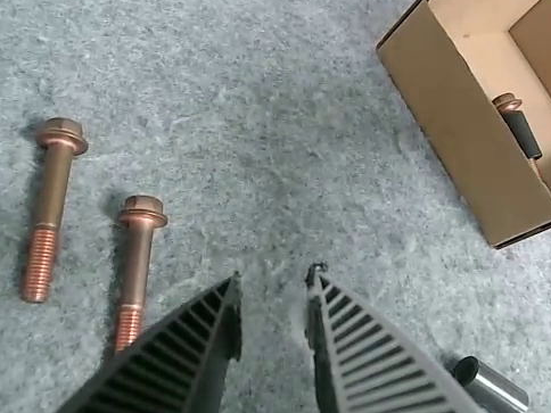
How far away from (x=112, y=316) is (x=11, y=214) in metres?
0.057

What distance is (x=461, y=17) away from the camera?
0.354 m

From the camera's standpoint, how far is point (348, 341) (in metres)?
0.101

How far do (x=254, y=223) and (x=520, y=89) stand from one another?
26.2cm

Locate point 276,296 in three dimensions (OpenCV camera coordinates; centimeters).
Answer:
(0.0, 4.2, 23.9)

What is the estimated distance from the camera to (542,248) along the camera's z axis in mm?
332

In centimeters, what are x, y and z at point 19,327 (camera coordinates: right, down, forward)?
(-9.5, 4.5, 19.0)

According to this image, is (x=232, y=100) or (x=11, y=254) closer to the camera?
(x=11, y=254)

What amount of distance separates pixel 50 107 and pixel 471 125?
0.737ft

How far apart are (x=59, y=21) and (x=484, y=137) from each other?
23.3 cm

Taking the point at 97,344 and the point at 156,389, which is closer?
the point at 156,389

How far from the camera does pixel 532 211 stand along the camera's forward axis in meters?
0.285

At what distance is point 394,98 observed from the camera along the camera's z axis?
1.086 ft

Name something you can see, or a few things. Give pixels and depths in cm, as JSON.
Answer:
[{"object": "grey mat", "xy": [252, 77], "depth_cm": 28.7}]

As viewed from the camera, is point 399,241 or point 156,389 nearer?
point 156,389

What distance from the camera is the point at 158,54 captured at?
0.267 metres

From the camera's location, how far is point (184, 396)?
0.091m

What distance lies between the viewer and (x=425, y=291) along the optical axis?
277 millimetres
